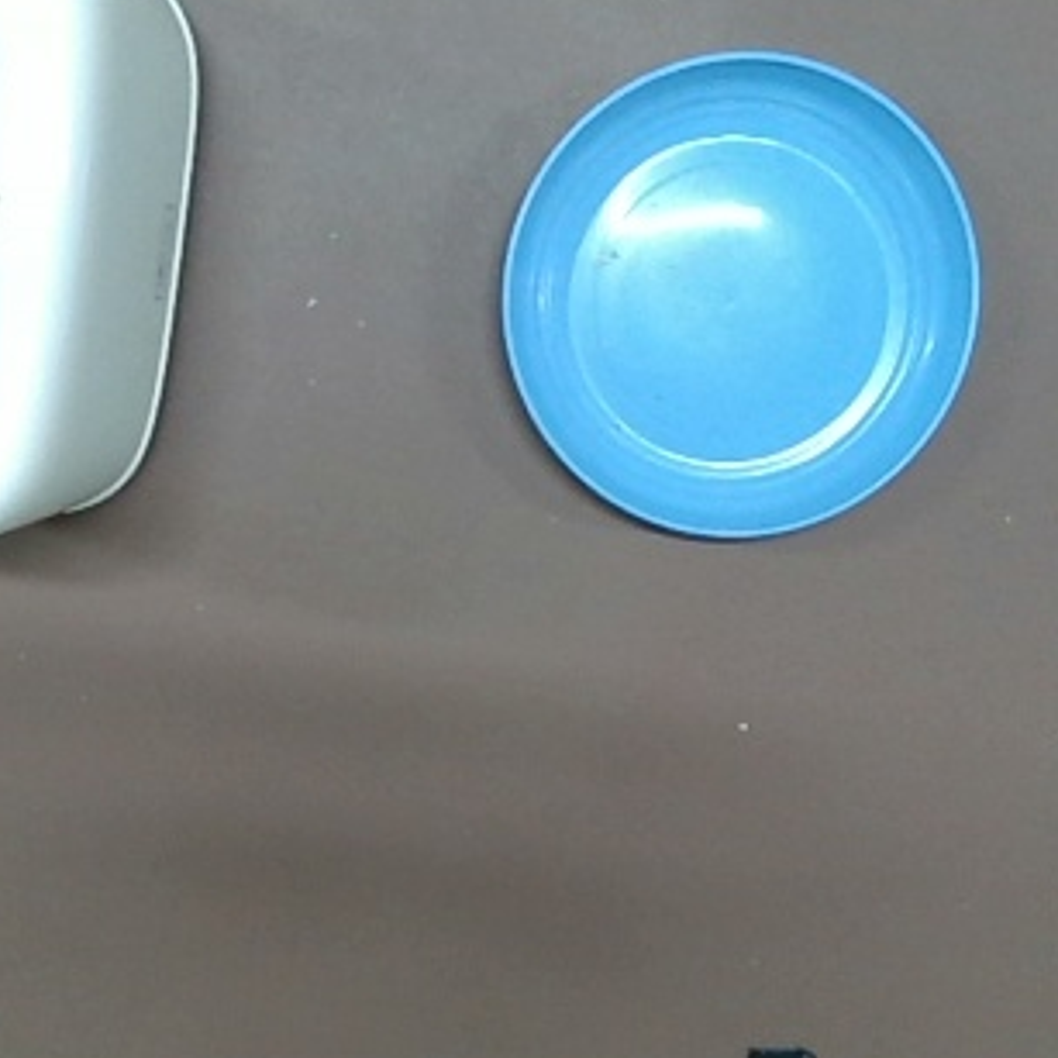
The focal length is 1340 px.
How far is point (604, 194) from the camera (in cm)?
55.7
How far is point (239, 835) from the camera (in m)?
0.618
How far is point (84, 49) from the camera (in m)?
0.413
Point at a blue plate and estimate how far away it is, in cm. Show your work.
Position in the image: (742, 256)
Edges: (740, 53), (740, 535)
Size in pixels = 535 - 53 = 482 px
Physical size: about 19.8 cm
Depth = focal length * physical size / size in pixels = 1340 * 19.8 / 482 = 55.0 cm
